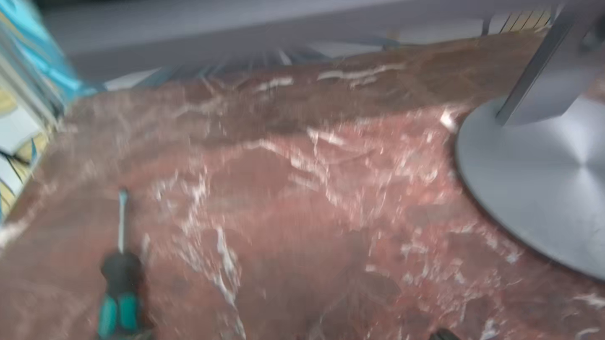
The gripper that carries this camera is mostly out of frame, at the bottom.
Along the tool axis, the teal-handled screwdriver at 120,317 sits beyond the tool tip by 6.6 cm.
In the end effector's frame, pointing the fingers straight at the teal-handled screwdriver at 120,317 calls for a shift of 11.3 cm to the left and 7.2 cm down.
